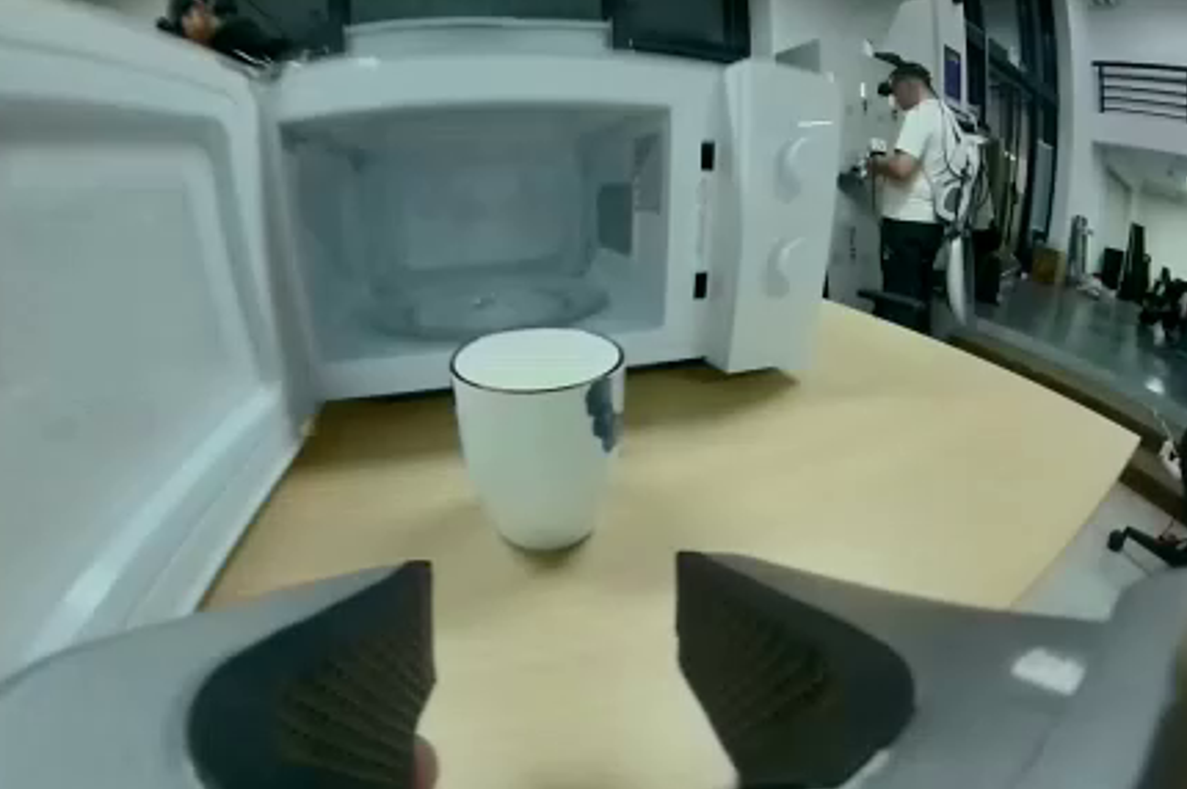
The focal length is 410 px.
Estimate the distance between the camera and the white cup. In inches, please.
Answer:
Its depth is about 7.2 in.
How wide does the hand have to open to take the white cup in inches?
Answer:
Probably around 2.9 in.
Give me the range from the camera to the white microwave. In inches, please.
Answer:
The camera is 21.9 in from the white microwave.
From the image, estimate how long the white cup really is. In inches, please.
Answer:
My estimate is 4.7 in.
